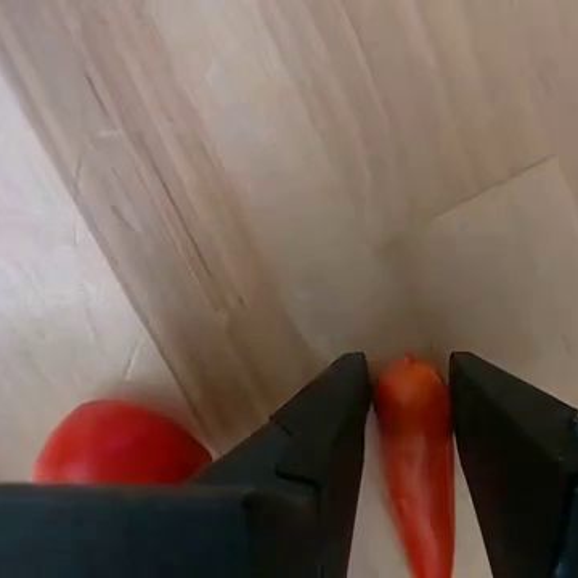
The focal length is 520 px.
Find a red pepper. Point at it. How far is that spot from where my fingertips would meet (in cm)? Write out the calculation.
Where the fingertips would meet: pixel (405, 385), depth ≈ 11.0 cm
Red pepper: pixel (411, 395), depth ≈ 9.6 cm
Ahead = object depth - fingertip depth = 9.6 - 11.0 = -1.4 cm
Right of the fingertips ≈ 0.0 cm
Down from the fingertips ≈ 0.0 cm
Distance = √(ahead² + right² + down²) = √((-1.4)² + 0.0² + 0.0²) = 1.4 cm
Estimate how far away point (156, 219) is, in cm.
9.4
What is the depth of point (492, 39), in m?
0.107
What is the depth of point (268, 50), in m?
0.096
